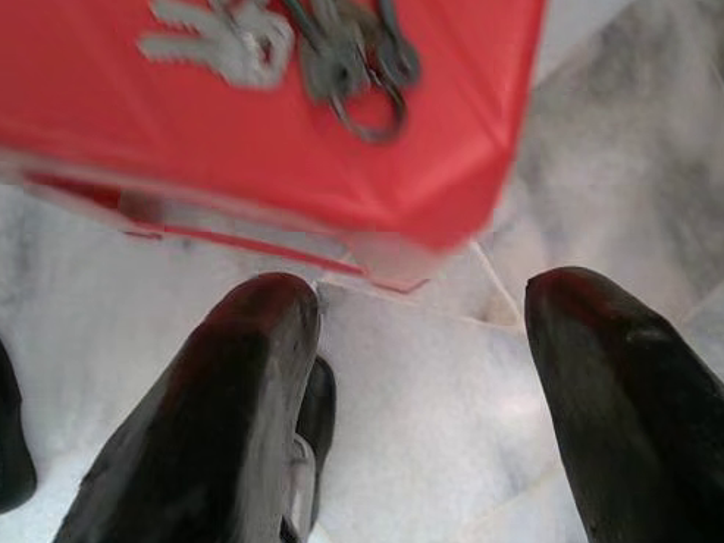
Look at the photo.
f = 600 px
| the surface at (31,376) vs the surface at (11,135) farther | The surface at (31,376) |
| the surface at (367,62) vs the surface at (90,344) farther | The surface at (90,344) |
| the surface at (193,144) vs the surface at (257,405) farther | The surface at (193,144) |
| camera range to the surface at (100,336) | 64.9 centimeters |
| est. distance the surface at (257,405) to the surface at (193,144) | 15.6 centimeters |
